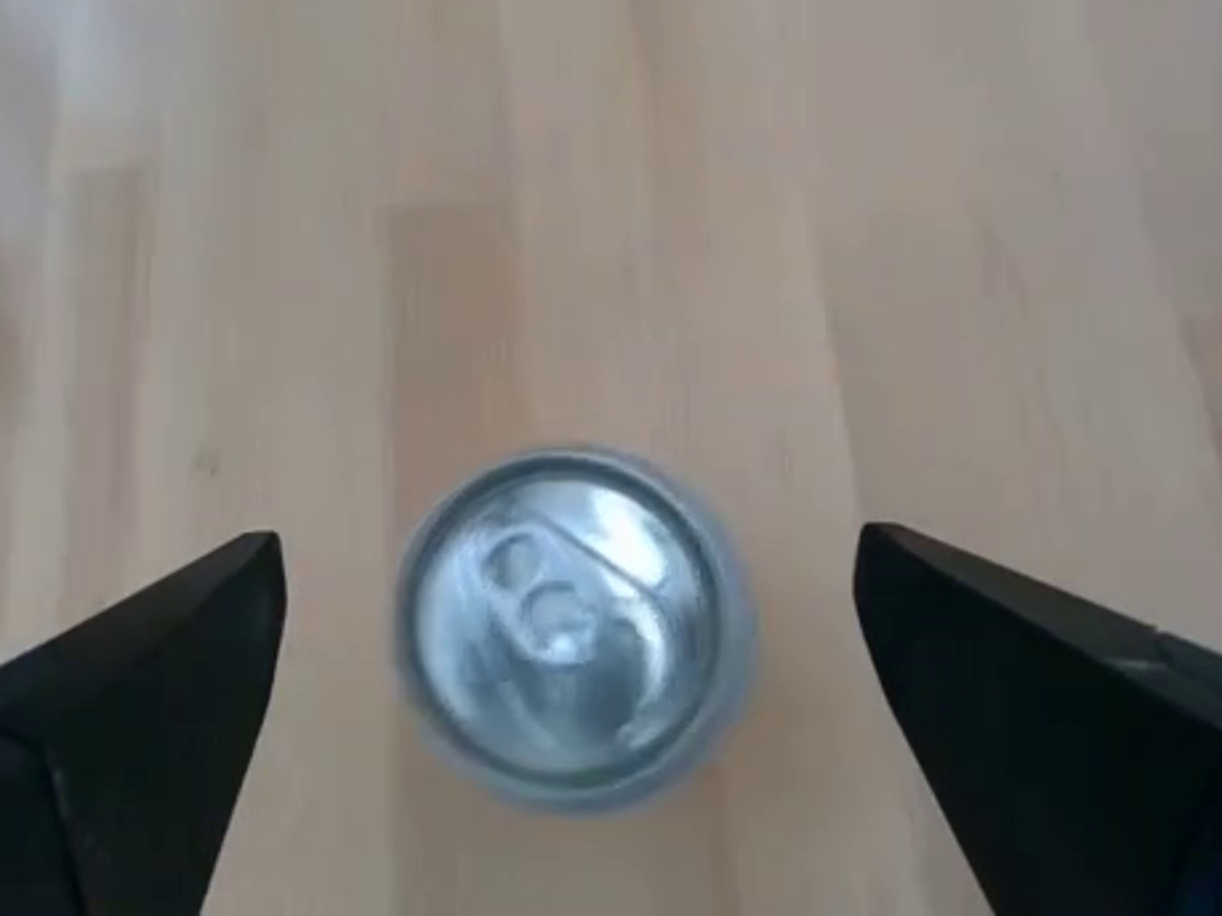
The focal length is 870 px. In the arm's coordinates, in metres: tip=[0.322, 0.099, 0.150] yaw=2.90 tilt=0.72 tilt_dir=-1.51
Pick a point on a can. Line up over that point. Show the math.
Can: pixel (573, 621)
Where the gripper would land: (606, 617)
Offset right in the image ≈ -0.005 m
Offset up in the image ≈ -0.001 m
Image right, in the arm's axes = (cos(yaw), sin(yaw)) = (cos(2.90), sin(2.90)) = (-0.971, 0.239)
Image up, in the arm's axes = (-sin(yaw), cos(yaw)) = (-0.239, -0.971)
Move = offset right × image right + offset up × image up = -0.005 × (-0.971, 0.239) + (-0.001) × (-0.239, -0.971) = (0.005, 0.000) m
Target = tip + move = (0.322, 0.099) + (0.005, 0.000) = (0.327, 0.099) m
Length of the move = √(0.005² + 0.000²) = 0.005 m
Lined up before the move (within 0.02 m)? 0.005 < 0.02, so yes
